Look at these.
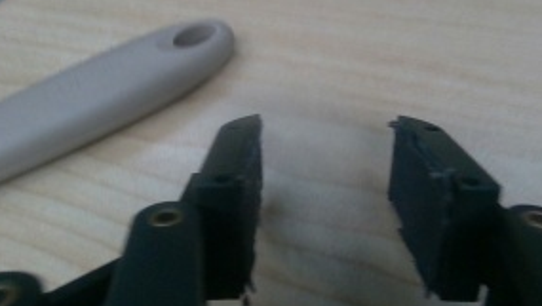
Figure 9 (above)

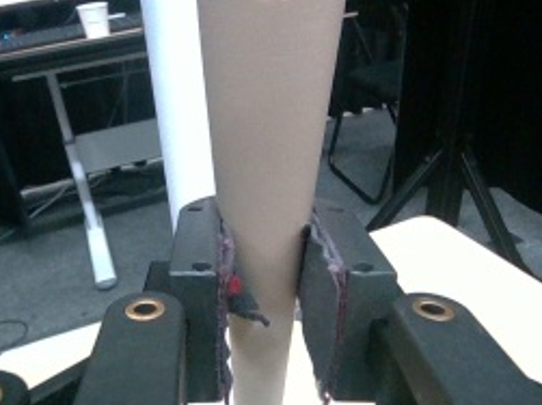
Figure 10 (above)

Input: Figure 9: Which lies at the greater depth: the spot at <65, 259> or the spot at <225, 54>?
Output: spot at <225, 54>
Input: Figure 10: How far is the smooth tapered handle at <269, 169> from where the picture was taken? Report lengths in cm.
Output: 8.3
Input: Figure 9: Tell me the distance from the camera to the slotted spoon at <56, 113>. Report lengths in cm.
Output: 12.0
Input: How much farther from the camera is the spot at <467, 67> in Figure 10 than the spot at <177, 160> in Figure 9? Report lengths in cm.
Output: 123.9
